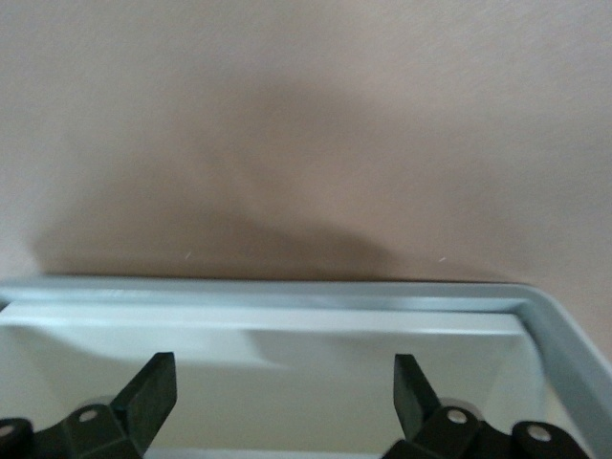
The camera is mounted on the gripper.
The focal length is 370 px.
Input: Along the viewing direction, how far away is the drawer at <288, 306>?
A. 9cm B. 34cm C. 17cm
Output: C.
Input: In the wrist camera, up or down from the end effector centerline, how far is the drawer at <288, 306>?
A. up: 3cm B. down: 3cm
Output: A.
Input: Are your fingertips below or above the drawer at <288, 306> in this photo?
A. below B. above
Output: A.
